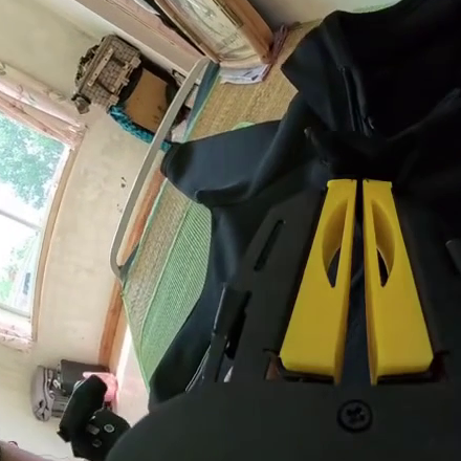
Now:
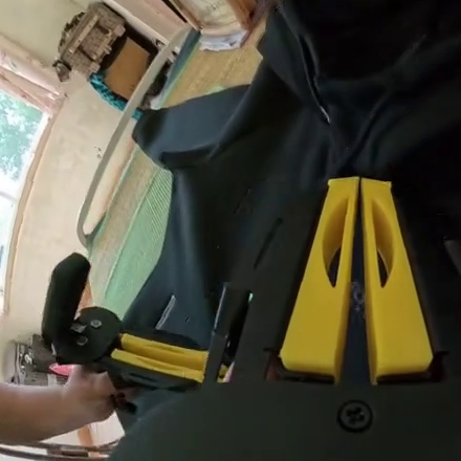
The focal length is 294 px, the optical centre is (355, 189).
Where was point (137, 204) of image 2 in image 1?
[172, 237]
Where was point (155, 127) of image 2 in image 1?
[185, 161]
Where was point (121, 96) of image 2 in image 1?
[142, 127]
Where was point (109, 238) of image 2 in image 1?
[144, 269]
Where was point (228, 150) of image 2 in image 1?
[266, 189]
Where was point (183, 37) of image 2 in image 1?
[203, 69]
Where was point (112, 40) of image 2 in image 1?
[129, 72]
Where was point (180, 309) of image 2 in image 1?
hidden
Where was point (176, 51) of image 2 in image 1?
[197, 84]
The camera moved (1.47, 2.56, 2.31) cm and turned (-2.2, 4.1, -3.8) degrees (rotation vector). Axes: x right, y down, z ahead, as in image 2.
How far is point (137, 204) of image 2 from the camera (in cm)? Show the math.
In image 1: (172, 237)
Lens distortion: too large to triangulate
Depth ≈ 56.6 cm
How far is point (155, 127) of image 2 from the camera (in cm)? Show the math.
In image 1: (185, 161)
Lens distortion: too large to triangulate
Depth ≈ 61.7 cm
